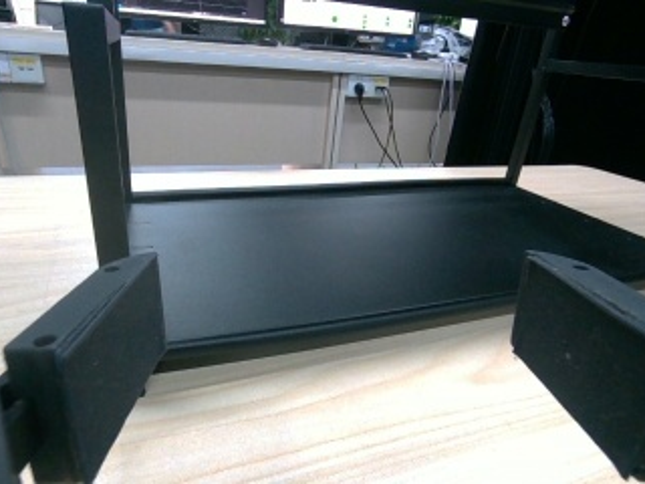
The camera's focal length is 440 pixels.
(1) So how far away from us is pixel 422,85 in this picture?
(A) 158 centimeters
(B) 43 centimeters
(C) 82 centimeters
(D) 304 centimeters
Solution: A
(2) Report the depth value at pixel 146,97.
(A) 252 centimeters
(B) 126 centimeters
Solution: B
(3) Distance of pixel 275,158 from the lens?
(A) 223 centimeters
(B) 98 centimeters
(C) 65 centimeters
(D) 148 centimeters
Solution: D
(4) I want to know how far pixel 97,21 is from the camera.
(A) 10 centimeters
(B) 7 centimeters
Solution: A
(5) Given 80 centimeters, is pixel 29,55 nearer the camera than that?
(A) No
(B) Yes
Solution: A
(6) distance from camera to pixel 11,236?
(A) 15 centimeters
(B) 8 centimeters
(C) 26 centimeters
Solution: C
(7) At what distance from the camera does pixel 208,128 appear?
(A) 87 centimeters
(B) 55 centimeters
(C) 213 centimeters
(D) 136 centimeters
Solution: D
